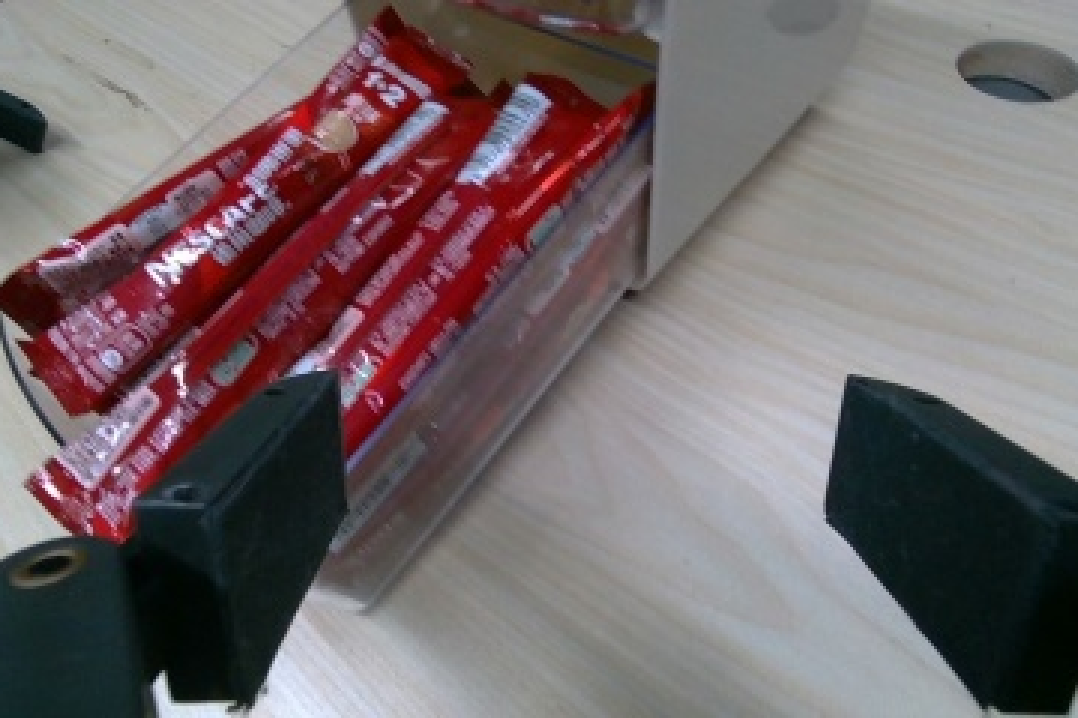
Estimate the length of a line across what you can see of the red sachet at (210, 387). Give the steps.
Real span ≈ 12.7 cm
Endpoints: (61, 521), (463, 162)
Span in pixels = √((463 − 61)² + (521 − 162)²) = 539 px
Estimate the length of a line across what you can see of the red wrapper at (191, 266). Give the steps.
Real span ≈ 14.7 cm
Endpoints: (50, 388), (441, 52)
Span in pixels = √((441 − 50)² + (388 − 52)²) = 516 px
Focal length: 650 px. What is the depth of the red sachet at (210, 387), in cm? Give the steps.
Distance from the camera = focal length × real span ÷ span in pixels = 650 × 12.7 ÷ 539 = 15.3 cm
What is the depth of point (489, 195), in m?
0.167
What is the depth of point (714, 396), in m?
0.212
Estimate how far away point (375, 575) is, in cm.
17.3
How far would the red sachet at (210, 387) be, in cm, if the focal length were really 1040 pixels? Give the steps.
Distance from the camera = focal length × real span ÷ span in pixels = 1040 × 12.7 ÷ 539 = 24.5 cm
